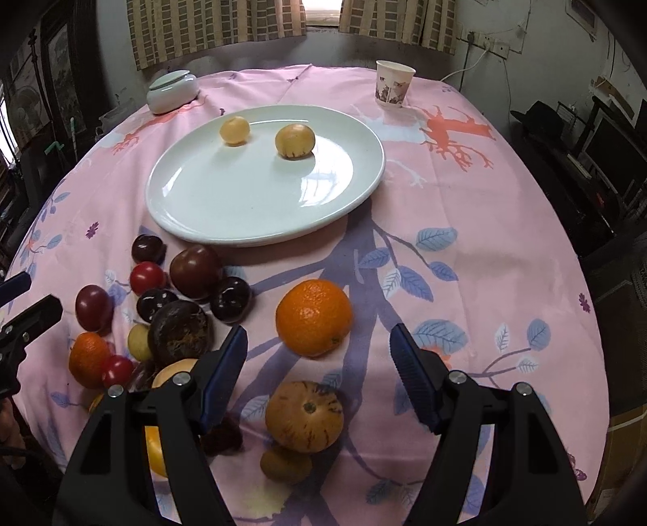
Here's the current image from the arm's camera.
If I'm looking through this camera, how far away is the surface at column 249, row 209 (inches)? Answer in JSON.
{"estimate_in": 8.6}
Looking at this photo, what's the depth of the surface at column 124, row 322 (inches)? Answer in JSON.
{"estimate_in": 6.2}
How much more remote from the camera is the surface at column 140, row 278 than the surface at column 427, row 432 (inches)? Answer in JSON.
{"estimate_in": 1.6}
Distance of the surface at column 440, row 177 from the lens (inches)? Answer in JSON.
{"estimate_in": 9.8}
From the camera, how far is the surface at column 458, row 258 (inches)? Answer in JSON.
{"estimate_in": 7.4}
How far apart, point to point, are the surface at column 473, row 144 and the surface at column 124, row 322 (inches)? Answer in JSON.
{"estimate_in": 18.8}
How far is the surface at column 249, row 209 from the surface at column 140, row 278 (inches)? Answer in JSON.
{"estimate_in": 4.5}
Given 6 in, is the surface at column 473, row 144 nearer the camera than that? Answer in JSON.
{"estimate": false}
